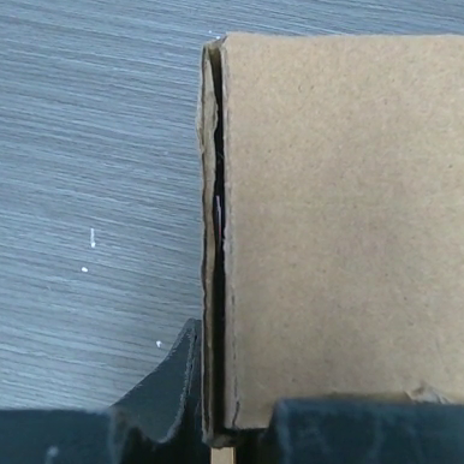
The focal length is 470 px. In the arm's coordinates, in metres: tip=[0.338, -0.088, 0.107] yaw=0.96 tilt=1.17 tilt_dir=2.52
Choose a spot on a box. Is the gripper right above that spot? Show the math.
Box: pixel (411, 190)
Going straight down, the gripper lands at: (221, 334)
Error right in the picture ~ 0.025 m
Error up in the picture ~ 0.005 m
Picture right, in the arm's axes = (cos(yaw), sin(yaw)) = (cos(0.96), sin(0.96)) = (0.574, 0.819)
Picture up, in the arm's axes = (-sin(yaw), cos(yaw)) = (-0.819, 0.574)
Move = error right * picture right + error up * picture up = 0.025 * (0.574, 0.819) + 0.005 * (-0.819, 0.574) = (0.010, 0.023) m
Target = tip + move = (0.338, -0.088) + (0.010, 0.023) = (0.348, -0.065) m
Distance to move = sqrt(0.010**2 + 0.023**2) = 0.025 m
Lined up (within 0.02 m)? 0.025 >= 0.02, so no
